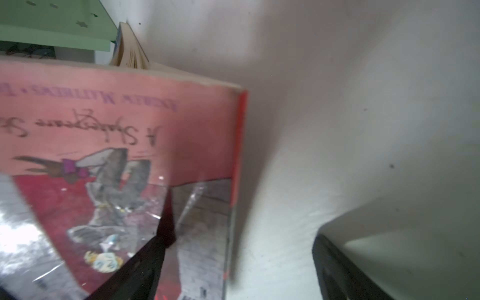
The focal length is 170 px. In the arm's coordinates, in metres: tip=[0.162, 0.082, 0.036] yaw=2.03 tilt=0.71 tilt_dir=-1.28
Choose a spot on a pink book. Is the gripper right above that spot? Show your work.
Pink book: pixel (116, 134)
Going straight down, the gripper lands at: (267, 214)
Gap right in the picture ~ -0.046 m
Gap up in the picture ~ 0.058 m
Picture right, in the arm's axes = (cos(yaw), sin(yaw)) = (cos(2.03), sin(2.03)) = (-0.443, 0.896)
Picture up, in the arm's axes = (-sin(yaw), cos(yaw)) = (-0.896, -0.443)
Move = gap right * picture right + gap up * picture up = -0.046 * (-0.443, 0.896) + 0.058 * (-0.896, -0.443) = (-0.032, -0.067) m
New position = tip + move = (0.162, 0.082) + (-0.032, -0.067) = (0.130, 0.015) m
Length of the move = sqrt((-0.032)**2 + (-0.067)**2) = 0.074 m
Lined up (within 0.02 m)? 0.074 >= 0.02, so no
